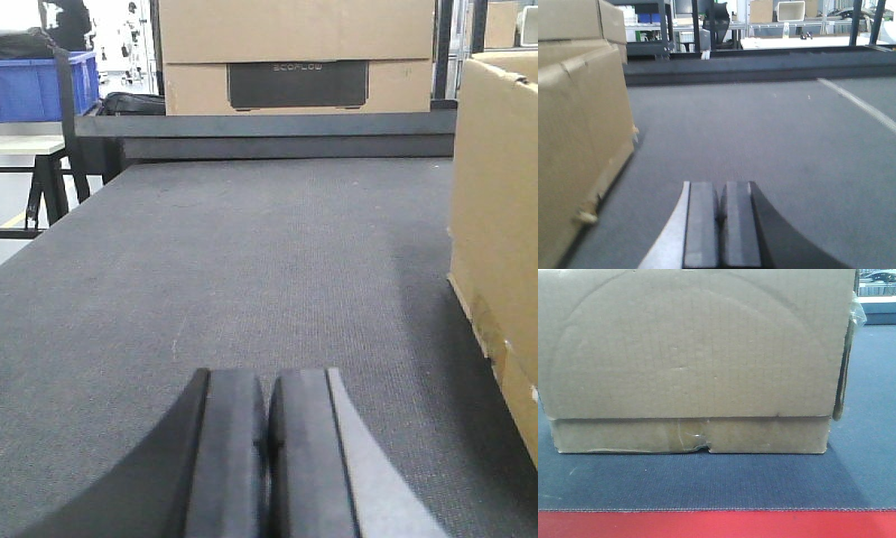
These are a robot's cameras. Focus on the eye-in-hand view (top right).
Measured from the camera, the carton at pixel <577, 140> is 12.1 inches away.
The distance between the lens and the surface at <684, 189> is 4.1 inches.
Between the surface at <807, 255> and the surface at <583, 151>, the one that lies farther from the camera is the surface at <583, 151>.
Measured from the camera, the surface at <850, 133> is 21.4 inches away.
The camera depth at the surface at <666, 155> is 19.4 inches.
Of the surface at <583, 97> and the surface at <748, 73>, the shallower in depth is the surface at <583, 97>.
Measured in 3D, the distance from the carton at pixel <577, 140> to the surface at <807, 255> is 11.8 inches.
The direct distance between the surface at <583, 151> and the surface at <583, 97> works out to 2.5 inches.
